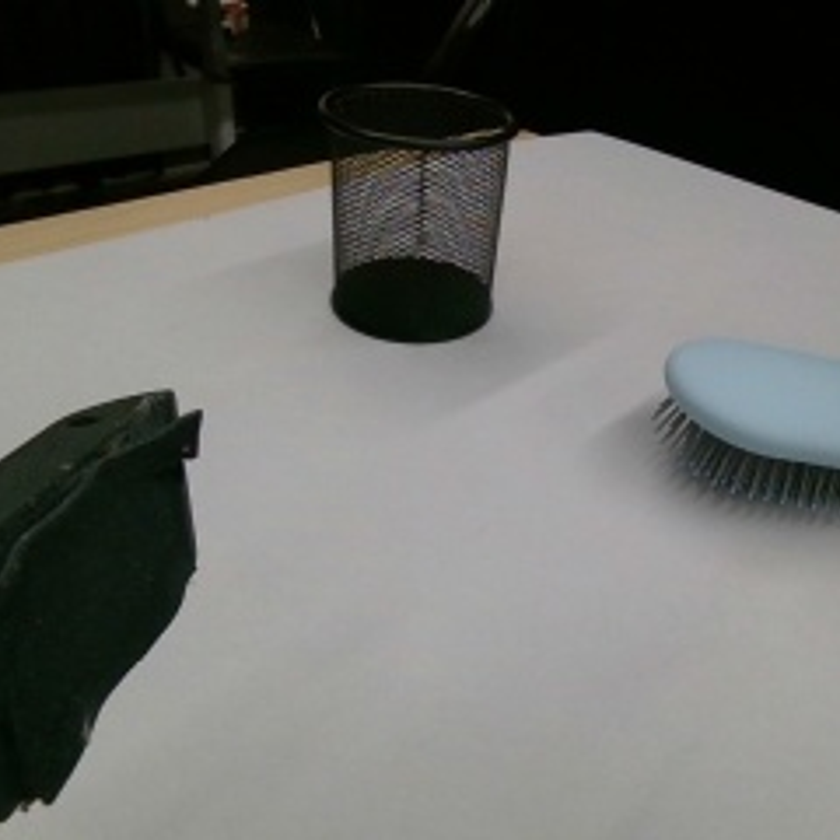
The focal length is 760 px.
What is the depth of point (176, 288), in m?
0.387
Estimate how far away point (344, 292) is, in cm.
36.7
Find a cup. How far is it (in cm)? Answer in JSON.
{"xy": [397, 187], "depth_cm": 32.0}
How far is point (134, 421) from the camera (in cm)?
7.8
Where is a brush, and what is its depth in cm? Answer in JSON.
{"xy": [796, 428], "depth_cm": 28.5}
